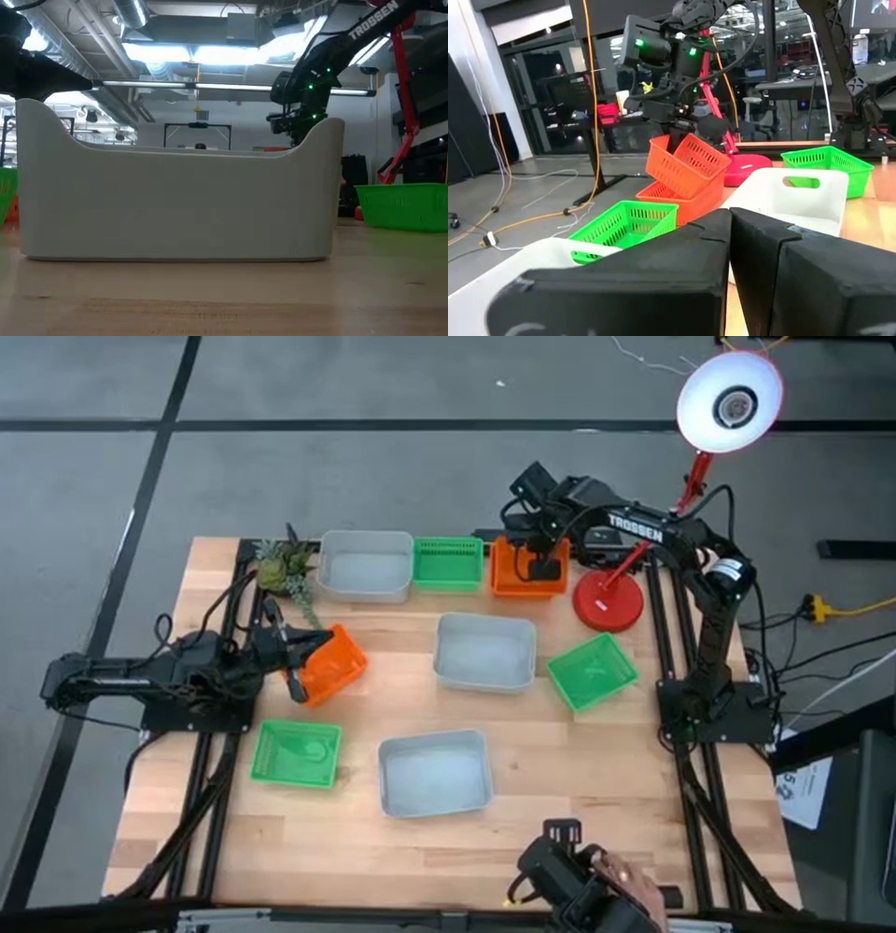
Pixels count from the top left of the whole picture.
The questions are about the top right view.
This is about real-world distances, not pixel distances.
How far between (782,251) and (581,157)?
13.952 feet

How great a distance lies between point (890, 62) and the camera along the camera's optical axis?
1.234 meters

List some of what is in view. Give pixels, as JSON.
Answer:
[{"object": "orange baskets", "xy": [687, 163]}]

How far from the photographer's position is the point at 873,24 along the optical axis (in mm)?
997

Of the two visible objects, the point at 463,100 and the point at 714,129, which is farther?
the point at 463,100

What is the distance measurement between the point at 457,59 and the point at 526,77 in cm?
78.8

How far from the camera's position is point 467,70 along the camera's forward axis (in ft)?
12.810

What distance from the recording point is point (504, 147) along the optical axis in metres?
4.094

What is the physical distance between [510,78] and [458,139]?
3.116 feet

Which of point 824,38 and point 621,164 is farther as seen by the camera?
point 621,164

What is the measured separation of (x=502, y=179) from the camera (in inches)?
150.57

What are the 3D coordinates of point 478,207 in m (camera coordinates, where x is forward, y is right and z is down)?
(3.066, -1.844, 0.381)

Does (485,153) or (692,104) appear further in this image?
(485,153)

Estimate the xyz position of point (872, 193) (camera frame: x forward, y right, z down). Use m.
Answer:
(0.509, 0.361, 0.046)

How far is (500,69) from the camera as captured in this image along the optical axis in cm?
394.1

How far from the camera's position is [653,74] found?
489mm

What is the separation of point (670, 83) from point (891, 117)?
0.751 metres

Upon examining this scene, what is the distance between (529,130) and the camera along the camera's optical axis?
4201 mm
